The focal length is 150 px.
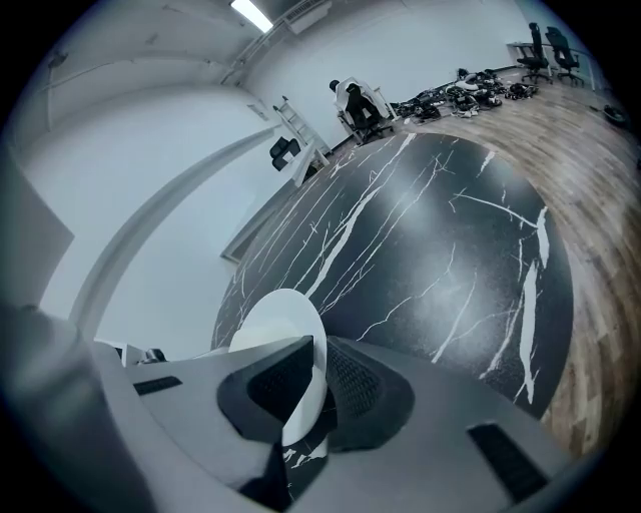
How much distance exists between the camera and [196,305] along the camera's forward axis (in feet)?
3.050

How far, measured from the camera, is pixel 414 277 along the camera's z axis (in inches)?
4.87

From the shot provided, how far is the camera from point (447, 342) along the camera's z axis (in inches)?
3.18

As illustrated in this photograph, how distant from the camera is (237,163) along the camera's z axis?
1.646 m

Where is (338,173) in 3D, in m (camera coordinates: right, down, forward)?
(0.049, -0.243, 0.385)

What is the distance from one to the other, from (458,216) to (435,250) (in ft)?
0.151

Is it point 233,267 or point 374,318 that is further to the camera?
point 233,267

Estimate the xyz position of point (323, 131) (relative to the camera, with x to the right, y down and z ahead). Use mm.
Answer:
(63, -3105, 2985)

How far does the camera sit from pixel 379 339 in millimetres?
116

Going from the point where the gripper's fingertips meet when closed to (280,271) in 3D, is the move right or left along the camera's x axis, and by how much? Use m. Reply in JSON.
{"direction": "left", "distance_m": 0.073}

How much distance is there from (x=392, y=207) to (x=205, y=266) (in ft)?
4.511

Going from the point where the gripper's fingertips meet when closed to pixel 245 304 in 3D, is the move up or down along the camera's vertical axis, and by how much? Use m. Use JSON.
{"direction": "down", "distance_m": 0.052}

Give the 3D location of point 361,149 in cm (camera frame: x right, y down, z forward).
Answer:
(12.0, -32.8, 37.9)

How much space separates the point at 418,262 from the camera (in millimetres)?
127

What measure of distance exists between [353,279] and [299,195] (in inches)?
17.07

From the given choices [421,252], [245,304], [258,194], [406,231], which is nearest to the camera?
[421,252]

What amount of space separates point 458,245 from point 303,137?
4.274m

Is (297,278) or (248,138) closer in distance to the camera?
(297,278)

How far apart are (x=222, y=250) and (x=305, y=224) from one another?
3.782 ft

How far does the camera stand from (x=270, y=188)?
3.370ft

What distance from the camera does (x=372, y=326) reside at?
0.127 metres

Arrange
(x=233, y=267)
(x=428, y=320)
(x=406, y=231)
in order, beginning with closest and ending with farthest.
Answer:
1. (x=428, y=320)
2. (x=406, y=231)
3. (x=233, y=267)

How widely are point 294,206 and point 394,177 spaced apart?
328mm

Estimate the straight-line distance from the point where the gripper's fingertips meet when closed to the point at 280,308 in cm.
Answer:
5.2

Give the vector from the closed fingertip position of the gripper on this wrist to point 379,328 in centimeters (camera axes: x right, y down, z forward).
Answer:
(5.8, 0.5, 1.5)

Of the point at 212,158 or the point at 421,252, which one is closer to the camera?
the point at 421,252

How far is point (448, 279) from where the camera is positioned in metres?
0.102
